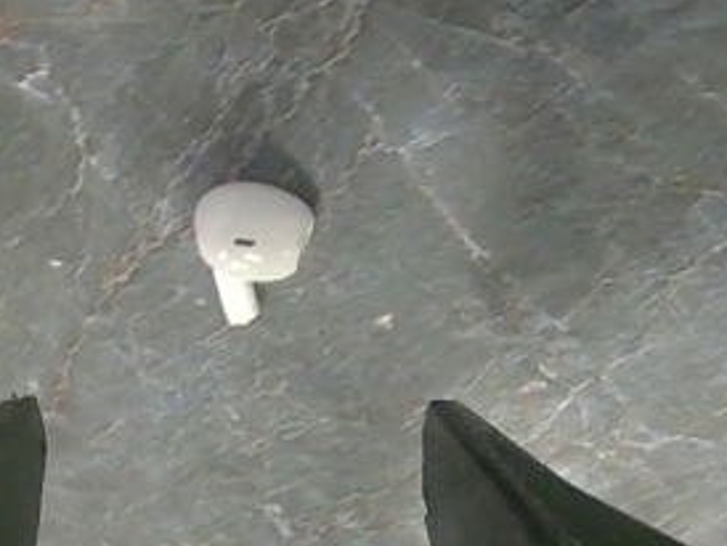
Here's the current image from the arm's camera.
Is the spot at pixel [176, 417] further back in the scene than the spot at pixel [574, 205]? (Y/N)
Y
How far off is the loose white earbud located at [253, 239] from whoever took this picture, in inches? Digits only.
6.0
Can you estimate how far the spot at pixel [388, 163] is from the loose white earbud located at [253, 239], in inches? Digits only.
0.9
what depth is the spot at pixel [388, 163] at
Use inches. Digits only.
6.0
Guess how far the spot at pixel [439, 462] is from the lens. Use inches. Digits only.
5.3
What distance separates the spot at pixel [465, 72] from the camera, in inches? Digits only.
5.5
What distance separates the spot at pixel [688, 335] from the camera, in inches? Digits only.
6.2
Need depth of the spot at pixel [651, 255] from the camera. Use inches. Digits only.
5.9
